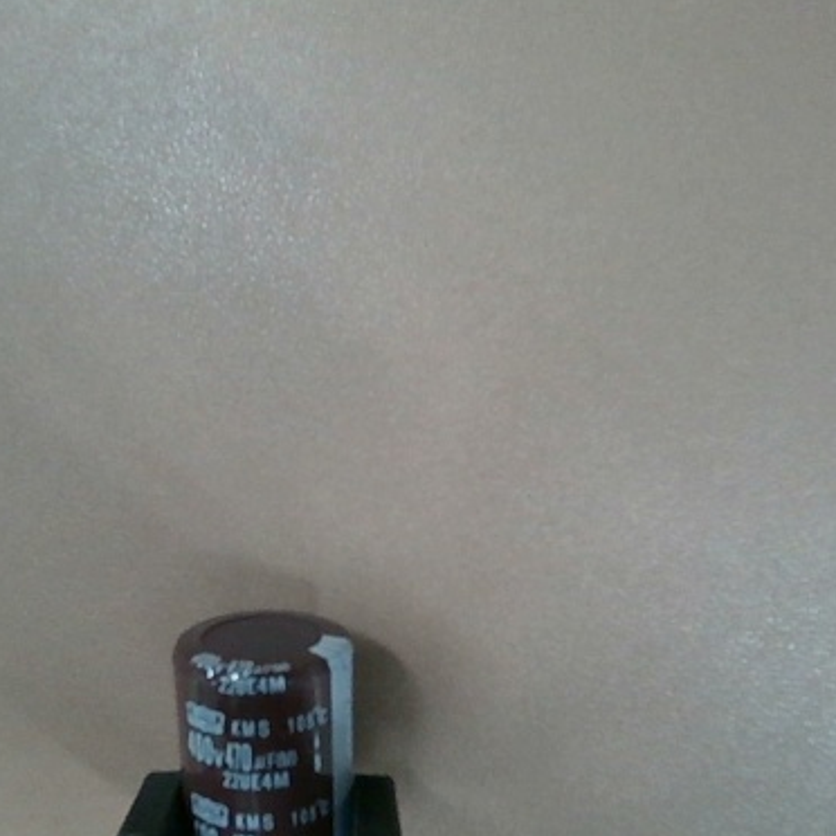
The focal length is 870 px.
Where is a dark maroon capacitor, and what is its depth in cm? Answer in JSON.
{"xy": [261, 679], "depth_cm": 13.4}
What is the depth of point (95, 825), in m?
0.179
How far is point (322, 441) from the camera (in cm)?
16.6
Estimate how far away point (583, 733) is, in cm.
16.6
